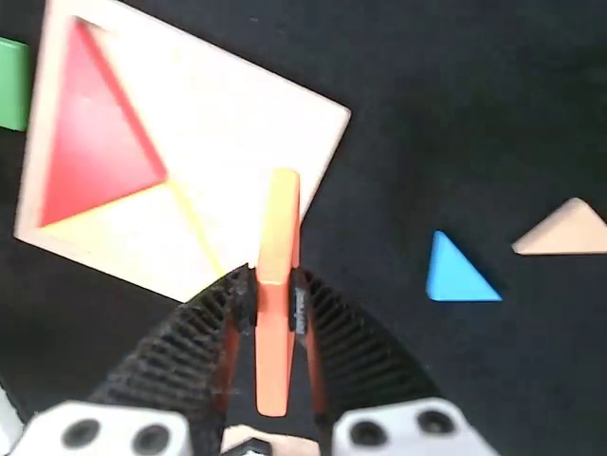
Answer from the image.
From the lens, the spot at pixel [489, 252] is about 21.1 centimetres away.
The depth of the spot at pixel [278, 84] is 17.4 centimetres.
Seen from the camera, the spot at pixel [40, 368] lies further off than the spot at pixel [470, 119] by about 7.3 centimetres.
Comparing the spot at pixel [604, 221] with the spot at pixel [70, 354], the object at greater depth is the spot at pixel [70, 354].
The z-distance from the camera to the spot at pixel [584, 296] is 22.1 centimetres.
Going straight from the spot at pixel [278, 84] to the spot at pixel [604, 221] covers 16.1 centimetres.
